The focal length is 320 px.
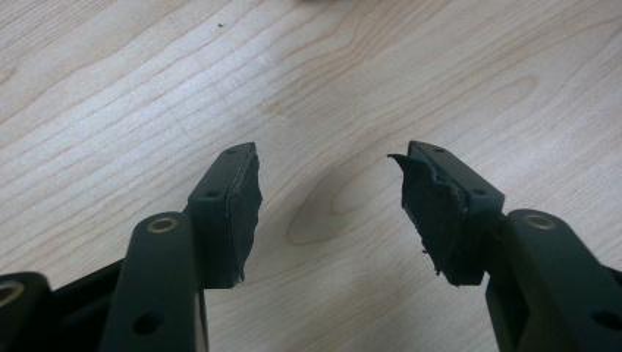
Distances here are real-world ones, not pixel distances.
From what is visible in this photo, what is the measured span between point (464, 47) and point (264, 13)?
9.0cm

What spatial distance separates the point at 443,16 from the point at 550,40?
0.049 m

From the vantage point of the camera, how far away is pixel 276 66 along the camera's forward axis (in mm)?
139

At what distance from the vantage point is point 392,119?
0.138m

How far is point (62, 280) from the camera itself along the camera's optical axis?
0.134m

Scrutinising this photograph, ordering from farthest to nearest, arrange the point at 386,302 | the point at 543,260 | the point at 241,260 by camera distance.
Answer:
the point at 386,302
the point at 241,260
the point at 543,260

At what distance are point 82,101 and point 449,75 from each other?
16.2cm

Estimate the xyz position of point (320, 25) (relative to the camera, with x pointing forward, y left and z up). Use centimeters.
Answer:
(14.1, -0.5, 6.7)

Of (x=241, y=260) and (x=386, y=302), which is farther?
(x=386, y=302)

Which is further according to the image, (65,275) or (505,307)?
(65,275)

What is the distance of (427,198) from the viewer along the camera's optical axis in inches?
3.69

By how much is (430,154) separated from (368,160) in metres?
0.042

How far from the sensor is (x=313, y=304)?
0.133m

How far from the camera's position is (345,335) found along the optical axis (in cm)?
13.2

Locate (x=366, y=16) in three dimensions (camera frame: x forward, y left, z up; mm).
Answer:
(141, -25, 71)

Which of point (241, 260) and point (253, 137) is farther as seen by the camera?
point (253, 137)

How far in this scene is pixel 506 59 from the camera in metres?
0.140

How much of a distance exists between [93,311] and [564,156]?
6.89 inches

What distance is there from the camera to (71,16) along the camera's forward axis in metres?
0.141

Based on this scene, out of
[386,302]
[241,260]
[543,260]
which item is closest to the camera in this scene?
[543,260]

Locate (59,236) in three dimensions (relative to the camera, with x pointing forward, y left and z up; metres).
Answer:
(0.135, 0.107, -0.026)

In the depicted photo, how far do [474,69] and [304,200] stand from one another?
9.5cm

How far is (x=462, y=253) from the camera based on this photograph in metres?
0.080
